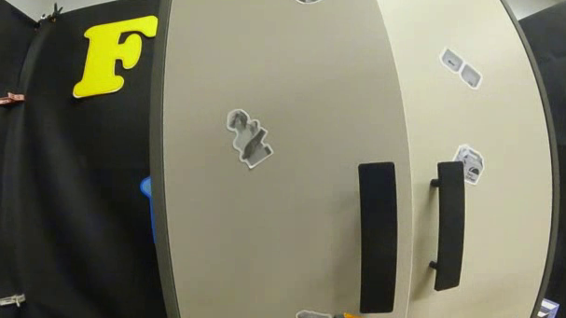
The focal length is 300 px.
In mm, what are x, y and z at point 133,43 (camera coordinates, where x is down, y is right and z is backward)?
(-429, -464, -799)

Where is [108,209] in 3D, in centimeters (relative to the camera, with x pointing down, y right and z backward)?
(15.7, -49.9, -73.8)

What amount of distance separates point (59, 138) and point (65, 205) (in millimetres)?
241

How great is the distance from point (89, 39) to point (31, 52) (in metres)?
0.27

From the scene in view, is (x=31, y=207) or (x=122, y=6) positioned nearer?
(x=31, y=207)

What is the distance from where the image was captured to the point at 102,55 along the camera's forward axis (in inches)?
30.64

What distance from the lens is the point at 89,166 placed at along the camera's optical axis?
2.448ft

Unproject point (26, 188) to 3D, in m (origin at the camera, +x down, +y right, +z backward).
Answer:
(0.087, -0.800, -0.674)

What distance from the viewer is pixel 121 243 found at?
2.395ft

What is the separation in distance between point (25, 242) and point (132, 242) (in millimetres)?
395

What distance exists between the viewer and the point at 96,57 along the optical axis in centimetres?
77.5

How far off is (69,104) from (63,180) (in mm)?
275

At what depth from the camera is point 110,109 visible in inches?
30.59

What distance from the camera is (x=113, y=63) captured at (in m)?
0.78

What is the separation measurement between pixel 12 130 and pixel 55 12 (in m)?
0.57

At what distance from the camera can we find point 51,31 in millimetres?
769

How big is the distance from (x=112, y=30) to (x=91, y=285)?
0.94m

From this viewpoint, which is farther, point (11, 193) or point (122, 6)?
point (122, 6)

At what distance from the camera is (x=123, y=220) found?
74.2 centimetres

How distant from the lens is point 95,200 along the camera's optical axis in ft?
2.41
